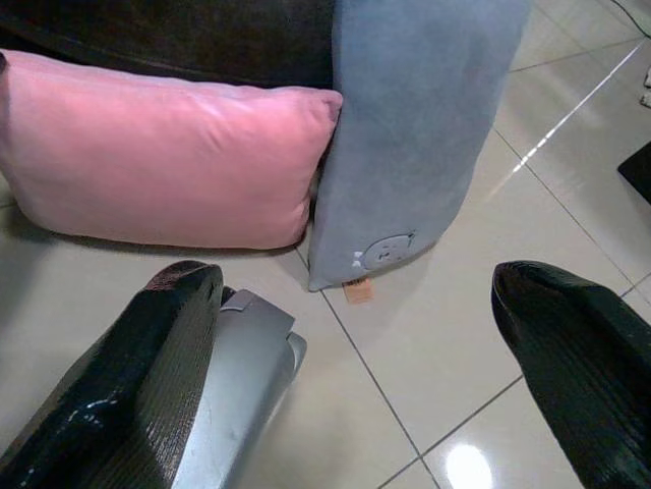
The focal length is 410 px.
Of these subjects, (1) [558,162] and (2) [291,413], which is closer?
(2) [291,413]

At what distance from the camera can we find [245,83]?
0.483 meters

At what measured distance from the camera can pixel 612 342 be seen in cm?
6.2

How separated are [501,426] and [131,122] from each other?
0.627 meters

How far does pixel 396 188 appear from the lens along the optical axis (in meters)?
0.490

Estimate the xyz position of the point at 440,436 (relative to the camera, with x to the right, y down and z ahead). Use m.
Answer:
(0.161, 0.270, 0.569)

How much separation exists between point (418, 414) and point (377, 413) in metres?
0.063

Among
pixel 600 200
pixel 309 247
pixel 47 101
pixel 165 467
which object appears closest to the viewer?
pixel 165 467

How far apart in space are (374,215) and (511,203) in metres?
0.431

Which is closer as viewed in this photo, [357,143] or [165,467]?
[165,467]

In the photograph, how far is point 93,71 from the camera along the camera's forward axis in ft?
1.339

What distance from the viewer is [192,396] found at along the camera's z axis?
0.275 ft

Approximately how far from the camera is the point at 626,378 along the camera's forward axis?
0.198 feet

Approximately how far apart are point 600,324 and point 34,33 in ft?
1.895

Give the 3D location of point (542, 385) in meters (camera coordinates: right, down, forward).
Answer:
(0.045, 0.030, 0.084)

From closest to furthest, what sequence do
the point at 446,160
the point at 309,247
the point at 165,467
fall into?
the point at 165,467
the point at 446,160
the point at 309,247

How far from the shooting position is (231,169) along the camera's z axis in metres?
0.460

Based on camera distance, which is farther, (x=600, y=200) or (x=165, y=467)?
(x=600, y=200)

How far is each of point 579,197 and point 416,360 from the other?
55.0 cm

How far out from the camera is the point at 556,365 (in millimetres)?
77

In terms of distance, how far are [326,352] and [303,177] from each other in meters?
0.241

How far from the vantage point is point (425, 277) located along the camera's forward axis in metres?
0.677

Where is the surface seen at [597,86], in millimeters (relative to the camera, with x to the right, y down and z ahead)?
(728, -411, 1095)
